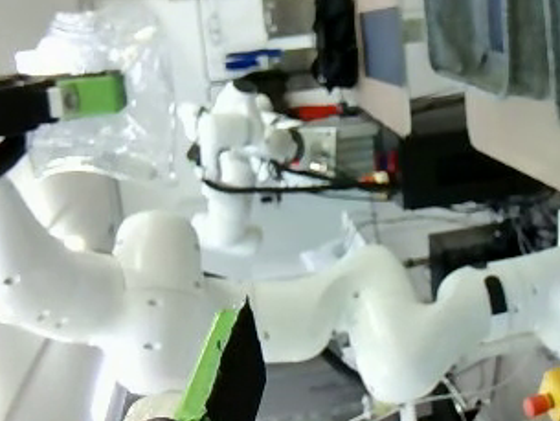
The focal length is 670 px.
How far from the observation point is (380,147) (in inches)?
86.80

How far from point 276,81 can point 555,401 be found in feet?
16.697

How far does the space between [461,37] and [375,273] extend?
35.1 cm

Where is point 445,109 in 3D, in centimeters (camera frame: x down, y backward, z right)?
(-31.9, -207.8, 52.2)

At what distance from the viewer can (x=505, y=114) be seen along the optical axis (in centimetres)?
88.9

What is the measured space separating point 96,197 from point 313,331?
4.854 meters

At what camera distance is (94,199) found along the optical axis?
5.412 metres

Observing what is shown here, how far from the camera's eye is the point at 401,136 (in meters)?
2.000

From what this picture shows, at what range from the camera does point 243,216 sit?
1.961 m

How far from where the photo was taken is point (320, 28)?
2.477 m

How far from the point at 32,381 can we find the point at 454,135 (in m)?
2.562

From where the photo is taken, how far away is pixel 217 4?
5.933 metres

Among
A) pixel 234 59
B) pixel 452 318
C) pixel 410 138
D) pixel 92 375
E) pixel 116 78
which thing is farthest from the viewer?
pixel 234 59

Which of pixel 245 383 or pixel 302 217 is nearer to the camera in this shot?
pixel 245 383

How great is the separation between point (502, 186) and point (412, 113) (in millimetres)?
393

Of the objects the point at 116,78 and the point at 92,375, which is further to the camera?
the point at 92,375

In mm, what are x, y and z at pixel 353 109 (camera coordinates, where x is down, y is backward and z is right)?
(-393, -2603, 283)

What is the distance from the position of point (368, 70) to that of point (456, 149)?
471 mm

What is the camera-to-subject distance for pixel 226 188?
188.6cm

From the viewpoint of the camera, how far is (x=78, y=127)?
0.417m

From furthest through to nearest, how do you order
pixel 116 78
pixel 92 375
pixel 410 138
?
pixel 92 375 → pixel 410 138 → pixel 116 78

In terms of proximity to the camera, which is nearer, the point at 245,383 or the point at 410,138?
the point at 245,383

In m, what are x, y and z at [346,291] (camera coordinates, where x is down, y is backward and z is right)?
(0.111, -0.916, 0.088)
